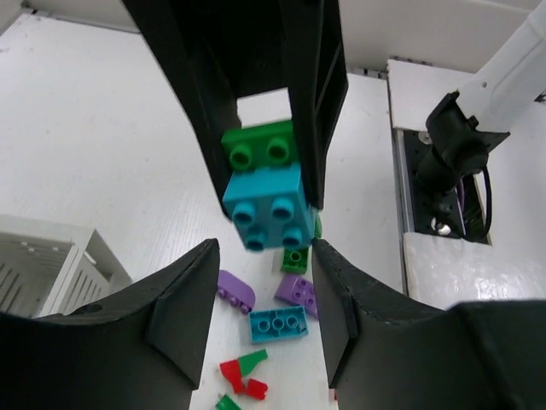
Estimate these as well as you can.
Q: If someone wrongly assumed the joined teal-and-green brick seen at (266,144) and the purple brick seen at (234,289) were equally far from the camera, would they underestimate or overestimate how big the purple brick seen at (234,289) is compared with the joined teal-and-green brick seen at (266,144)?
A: underestimate
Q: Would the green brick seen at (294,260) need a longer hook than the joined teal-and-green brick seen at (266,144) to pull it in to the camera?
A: yes
